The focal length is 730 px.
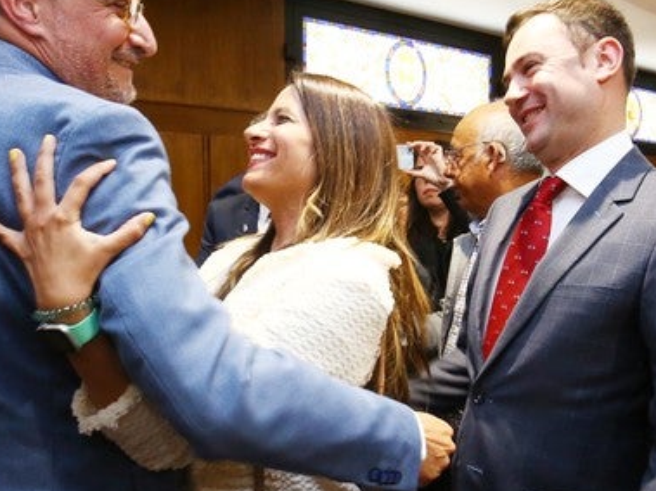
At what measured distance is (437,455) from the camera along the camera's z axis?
102cm

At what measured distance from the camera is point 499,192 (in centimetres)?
232

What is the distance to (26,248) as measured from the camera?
2.50ft

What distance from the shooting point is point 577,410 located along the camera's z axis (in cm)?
114

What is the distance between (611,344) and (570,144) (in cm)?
39

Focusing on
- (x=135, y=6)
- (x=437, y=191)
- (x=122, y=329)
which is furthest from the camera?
(x=437, y=191)

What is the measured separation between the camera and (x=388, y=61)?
556 cm

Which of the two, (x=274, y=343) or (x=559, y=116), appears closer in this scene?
(x=274, y=343)

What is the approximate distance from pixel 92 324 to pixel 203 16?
161 inches

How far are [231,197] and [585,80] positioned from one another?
1909mm

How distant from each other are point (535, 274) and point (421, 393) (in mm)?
393

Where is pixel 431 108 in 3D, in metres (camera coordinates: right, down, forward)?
(0.84, -1.12, 5.94)

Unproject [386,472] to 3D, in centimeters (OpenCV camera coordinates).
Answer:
(7, 28, 91)

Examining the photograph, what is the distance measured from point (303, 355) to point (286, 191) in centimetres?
48

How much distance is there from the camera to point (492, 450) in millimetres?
1223

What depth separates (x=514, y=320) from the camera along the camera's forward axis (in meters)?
1.20

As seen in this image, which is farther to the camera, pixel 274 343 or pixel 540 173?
pixel 540 173

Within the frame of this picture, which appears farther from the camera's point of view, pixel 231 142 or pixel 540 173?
pixel 231 142

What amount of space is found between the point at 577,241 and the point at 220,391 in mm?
683

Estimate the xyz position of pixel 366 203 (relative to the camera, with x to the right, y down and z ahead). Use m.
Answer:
(0.07, -0.08, 1.41)

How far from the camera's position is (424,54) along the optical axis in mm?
5835

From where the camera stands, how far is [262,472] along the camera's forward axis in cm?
105

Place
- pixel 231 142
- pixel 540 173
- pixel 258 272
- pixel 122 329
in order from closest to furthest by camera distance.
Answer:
pixel 122 329, pixel 258 272, pixel 540 173, pixel 231 142
